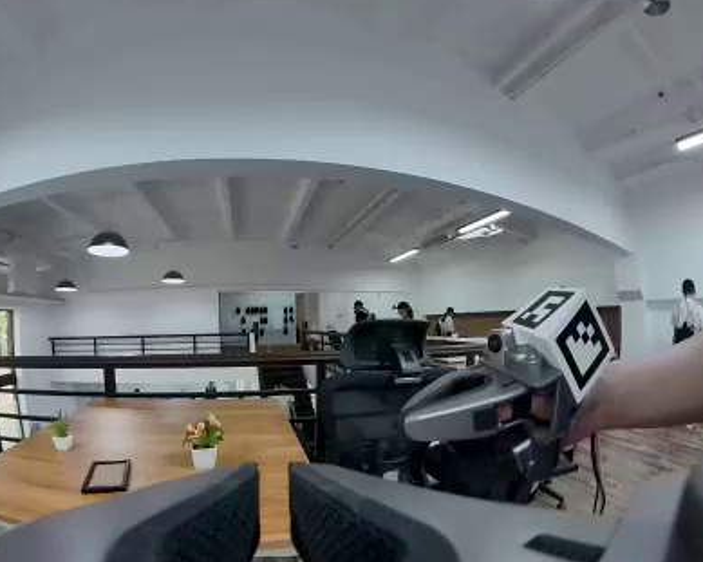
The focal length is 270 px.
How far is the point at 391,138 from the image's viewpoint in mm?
1926

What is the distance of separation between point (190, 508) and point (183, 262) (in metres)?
6.40

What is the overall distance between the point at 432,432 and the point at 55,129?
8.109ft

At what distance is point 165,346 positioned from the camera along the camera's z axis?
5054mm

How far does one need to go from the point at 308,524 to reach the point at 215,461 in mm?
754

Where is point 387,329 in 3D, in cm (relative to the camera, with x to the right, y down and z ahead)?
(12.2, 15.8, 91.3)

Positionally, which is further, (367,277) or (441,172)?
(367,277)

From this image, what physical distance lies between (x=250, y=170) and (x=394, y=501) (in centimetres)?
188.3

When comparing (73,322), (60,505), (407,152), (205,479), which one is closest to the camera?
(205,479)

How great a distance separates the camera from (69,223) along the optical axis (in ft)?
10.28

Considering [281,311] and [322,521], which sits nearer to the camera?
[322,521]

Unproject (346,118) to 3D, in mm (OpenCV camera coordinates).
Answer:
(11, -1108, 1810)

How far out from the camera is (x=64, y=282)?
12.455 ft

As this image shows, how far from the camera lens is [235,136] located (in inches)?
59.39

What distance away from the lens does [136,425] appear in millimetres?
714

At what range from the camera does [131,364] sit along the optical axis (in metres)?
1.11

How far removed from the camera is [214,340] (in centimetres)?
558.5

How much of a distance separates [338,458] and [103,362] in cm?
136.7

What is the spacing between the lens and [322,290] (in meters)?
6.43

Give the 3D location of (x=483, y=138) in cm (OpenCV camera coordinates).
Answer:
(117.8, -123.8, 232.8)

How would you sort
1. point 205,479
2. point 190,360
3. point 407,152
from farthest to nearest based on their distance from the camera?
point 407,152, point 190,360, point 205,479

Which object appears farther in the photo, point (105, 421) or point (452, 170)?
point (452, 170)

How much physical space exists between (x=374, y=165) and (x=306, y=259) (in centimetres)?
472.8
